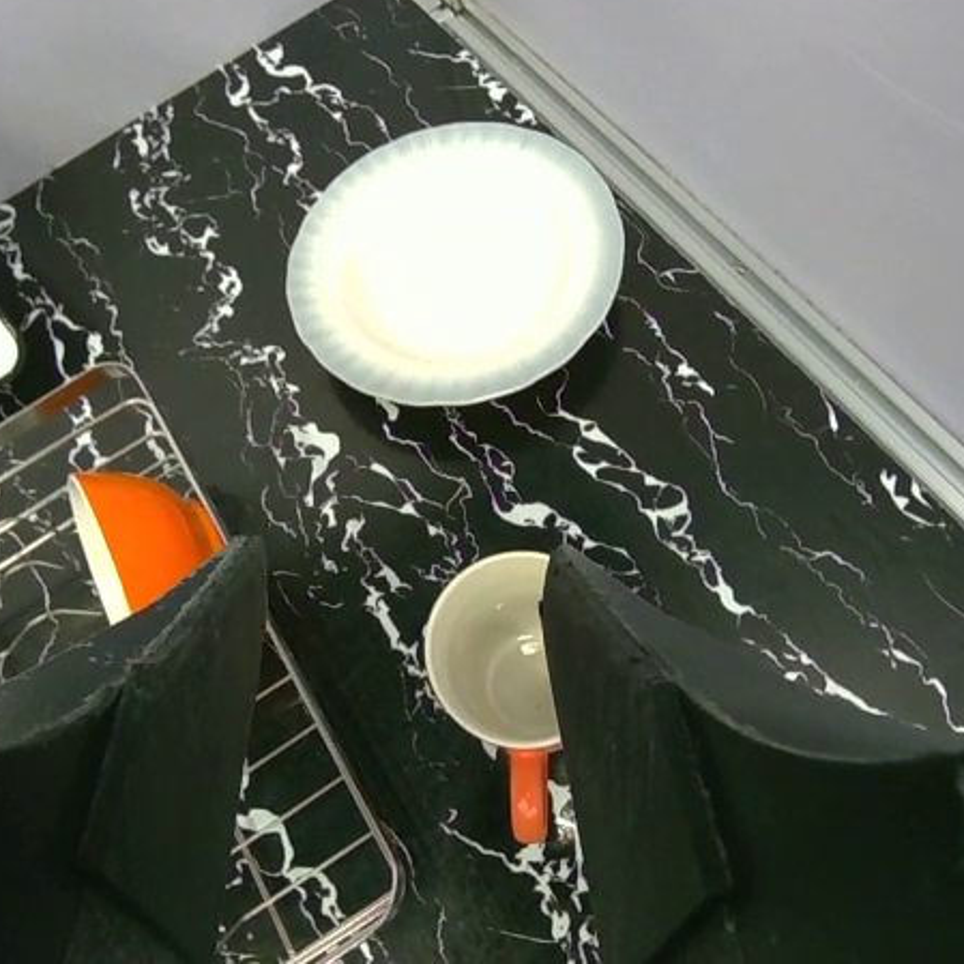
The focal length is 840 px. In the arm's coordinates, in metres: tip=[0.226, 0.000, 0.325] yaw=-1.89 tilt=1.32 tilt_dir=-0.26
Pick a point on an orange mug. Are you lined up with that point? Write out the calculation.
Orange mug: pixel (494, 675)
Spot straight below the gripper: (524, 728)
Error right in the image ≈ -0.014 m
Error up in the image ≈ 0.025 m
Image right, in the arm's axes = (cos(yaw), sin(yaw)) = (cos(-1.89), sin(-1.89)) = (-0.314, -0.949)
Image up, in the arm's axes = (-sin(yaw), cos(yaw)) = (0.949, -0.314)
Move = error right × image right + error up × image up = -0.014 × (-0.314, -0.949) + 0.025 × (0.949, -0.314) = (0.028, 0.005) m
New position = tip + move = (0.226, 0.000) + (0.028, 0.005) = (0.254, 0.005) m
Distance to move = √(0.028² + 0.005²) = 0.028 m
Lined up (within 0.02 m)? 0.028 ≥ 0.02, so no
